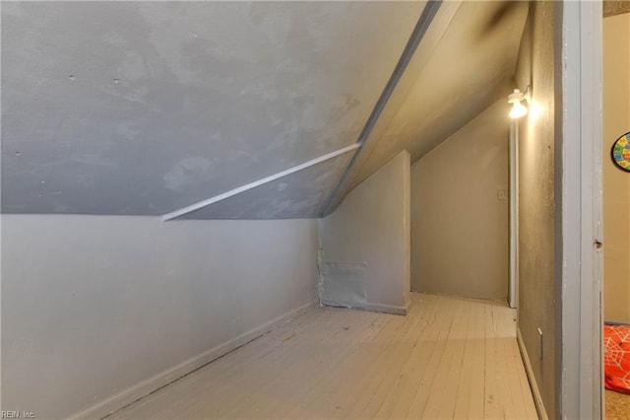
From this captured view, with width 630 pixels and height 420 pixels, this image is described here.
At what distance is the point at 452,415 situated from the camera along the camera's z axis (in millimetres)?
1596

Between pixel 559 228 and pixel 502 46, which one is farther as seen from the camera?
pixel 502 46

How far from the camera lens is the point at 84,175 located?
4.26 ft

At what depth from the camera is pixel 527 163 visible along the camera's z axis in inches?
82.5

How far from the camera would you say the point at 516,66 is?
8.92 ft

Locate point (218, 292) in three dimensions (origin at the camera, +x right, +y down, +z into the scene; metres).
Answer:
(-0.64, 0.54, 2.24)

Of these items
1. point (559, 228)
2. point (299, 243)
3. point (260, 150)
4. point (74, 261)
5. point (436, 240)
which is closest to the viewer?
point (559, 228)

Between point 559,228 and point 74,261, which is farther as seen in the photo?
point 74,261

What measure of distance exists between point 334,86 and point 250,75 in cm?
50

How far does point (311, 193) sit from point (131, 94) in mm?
1794

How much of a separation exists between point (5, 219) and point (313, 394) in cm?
157

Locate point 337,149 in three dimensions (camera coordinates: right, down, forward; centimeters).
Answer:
(15, -41, 232)

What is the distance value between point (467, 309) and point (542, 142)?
2.26 meters

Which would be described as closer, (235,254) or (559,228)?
(559,228)

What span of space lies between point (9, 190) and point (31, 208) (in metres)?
0.15

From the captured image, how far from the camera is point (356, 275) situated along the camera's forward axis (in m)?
3.39

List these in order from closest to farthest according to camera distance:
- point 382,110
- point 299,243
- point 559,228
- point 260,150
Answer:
point 559,228
point 260,150
point 382,110
point 299,243

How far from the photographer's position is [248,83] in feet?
4.41

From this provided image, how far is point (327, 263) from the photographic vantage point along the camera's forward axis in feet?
11.6

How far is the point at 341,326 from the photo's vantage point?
2850 mm

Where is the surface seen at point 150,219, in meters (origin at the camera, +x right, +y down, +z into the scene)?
(-0.87, 0.05, 1.79)

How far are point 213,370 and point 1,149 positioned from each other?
1.58 m

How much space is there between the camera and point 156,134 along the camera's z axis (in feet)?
4.31
